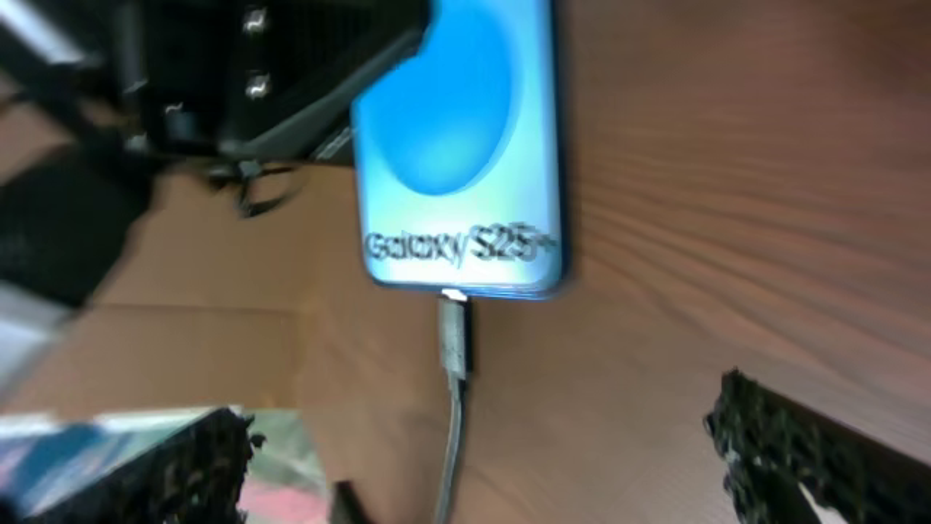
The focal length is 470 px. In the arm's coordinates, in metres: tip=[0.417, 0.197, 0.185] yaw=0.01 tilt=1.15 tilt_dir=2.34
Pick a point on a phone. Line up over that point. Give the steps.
Phone: pixel (457, 115)
Spot straight below the gripper: (849, 421)
Offset right in the picture: about -0.004 m
Offset up in the picture: about 0.077 m
Picture right, in the arm's axes = (cos(yaw), sin(yaw)) = (cos(0.01), sin(0.01)) = (1.000, 0.010)
Picture up, in the arm's axes = (-sin(yaw), cos(yaw)) = (-0.010, 1.000)
Move = offset right * picture right + offset up * picture up = -0.004 * (1.000, 0.010) + 0.077 * (-0.010, 1.000) = (-0.005, 0.077) m
Target = tip + move = (0.417, 0.197) + (-0.005, 0.077) = (0.412, 0.274) m
Distance to move = sqrt((-0.005)^2 + 0.077^2) = 0.077 m
Lined up before the move (within 0.02 m)? 0.077 >= 0.02, so no
